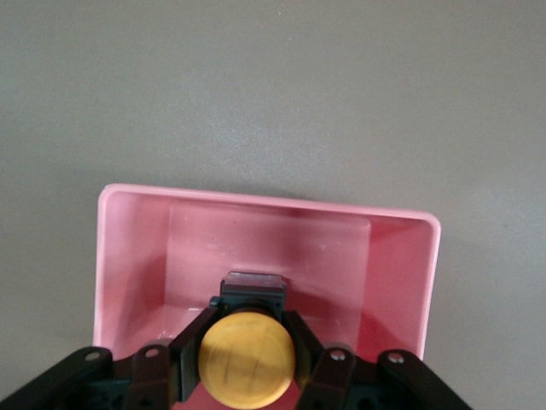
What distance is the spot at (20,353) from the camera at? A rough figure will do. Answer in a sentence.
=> Along the camera's viewing axis, the spot at (20,353) is 22 cm out.
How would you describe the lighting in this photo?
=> Soft and fairly dim
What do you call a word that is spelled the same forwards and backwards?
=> A word spelled the same in both directions is called a palindrome.
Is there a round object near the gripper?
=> Yes, there is.
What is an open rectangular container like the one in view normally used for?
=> It is normally used for holding or storing small items.
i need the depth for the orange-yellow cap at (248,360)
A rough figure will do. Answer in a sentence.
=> Measured from the camera, the orange-yellow cap at (248,360) is 13 cm away.
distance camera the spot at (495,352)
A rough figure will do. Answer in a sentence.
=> The depth of the spot at (495,352) is 22 cm.
